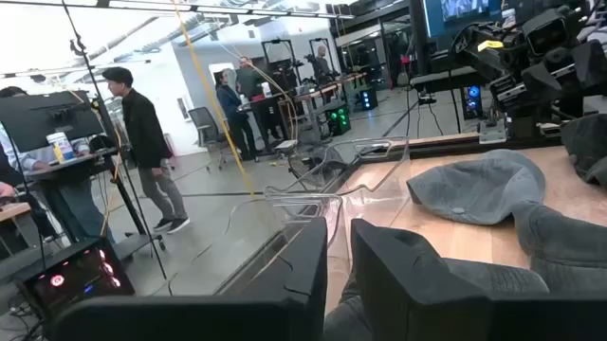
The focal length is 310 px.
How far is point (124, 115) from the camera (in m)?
2.479
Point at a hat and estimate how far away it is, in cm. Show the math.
Position in the image: (469, 190)
Endpoints: (425, 207), (542, 173)
Span in the image = √((542 - 425)² + (207 - 173)²) = 122 px
Actual span ≈ 19.0 cm
Depth = focal length × actual span / span in the image = 310 × 19.0 / 122 = 48.3 cm
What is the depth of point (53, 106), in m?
2.058
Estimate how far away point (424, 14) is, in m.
1.011
